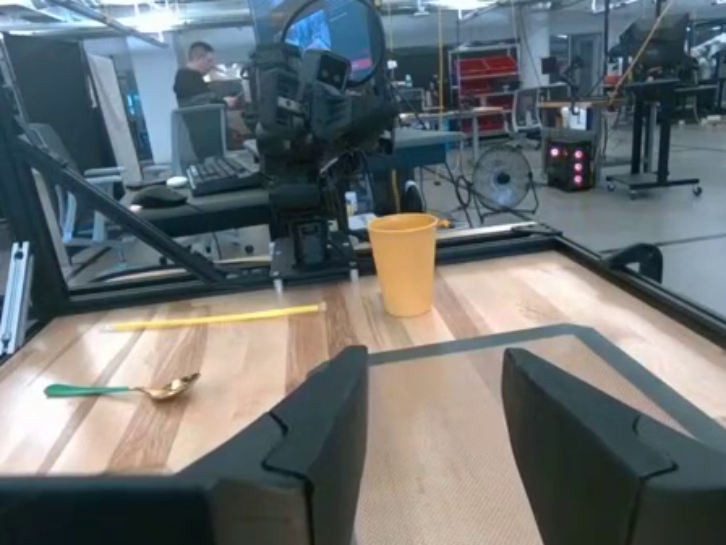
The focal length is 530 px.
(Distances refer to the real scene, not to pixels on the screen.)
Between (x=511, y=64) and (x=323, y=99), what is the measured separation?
4.993m

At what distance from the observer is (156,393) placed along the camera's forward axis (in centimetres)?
48.8

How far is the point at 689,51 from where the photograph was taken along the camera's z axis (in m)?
4.048

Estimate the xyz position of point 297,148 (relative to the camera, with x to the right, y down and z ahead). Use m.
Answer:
(-0.084, -0.160, 0.683)

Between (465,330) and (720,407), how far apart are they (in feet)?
0.785

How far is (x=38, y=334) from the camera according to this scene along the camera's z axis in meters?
0.658

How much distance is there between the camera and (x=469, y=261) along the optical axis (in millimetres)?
765

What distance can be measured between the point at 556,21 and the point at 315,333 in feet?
17.427

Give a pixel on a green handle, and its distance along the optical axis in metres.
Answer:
(81, 391), 0.510 metres

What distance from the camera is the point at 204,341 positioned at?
594 mm

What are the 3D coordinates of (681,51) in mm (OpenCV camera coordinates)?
(2535, -1762, 4055)

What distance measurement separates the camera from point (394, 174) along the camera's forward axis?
134.2 cm

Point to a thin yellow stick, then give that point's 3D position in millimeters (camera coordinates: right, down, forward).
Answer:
(216,315), at (-183, 54, 665)

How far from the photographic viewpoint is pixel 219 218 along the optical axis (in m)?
1.074

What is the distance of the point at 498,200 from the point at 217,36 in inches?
107.29

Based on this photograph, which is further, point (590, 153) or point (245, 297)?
point (590, 153)

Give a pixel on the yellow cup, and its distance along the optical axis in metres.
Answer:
[402, 265], 0.579 metres

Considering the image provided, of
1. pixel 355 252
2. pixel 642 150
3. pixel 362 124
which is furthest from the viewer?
pixel 642 150

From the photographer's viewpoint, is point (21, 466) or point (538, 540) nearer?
point (538, 540)

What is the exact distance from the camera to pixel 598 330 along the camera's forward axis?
20.47 inches
